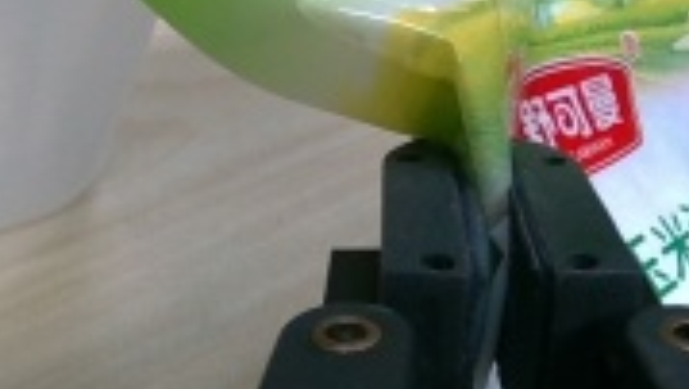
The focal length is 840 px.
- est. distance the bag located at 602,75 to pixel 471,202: 5.3 cm
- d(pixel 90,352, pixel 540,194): 11.7 cm
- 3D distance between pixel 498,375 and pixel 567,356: 1.6 cm
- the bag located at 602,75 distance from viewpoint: 13.8 cm
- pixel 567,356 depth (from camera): 8.1 cm
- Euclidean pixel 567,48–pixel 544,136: 1.7 cm
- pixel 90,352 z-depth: 17.9 cm
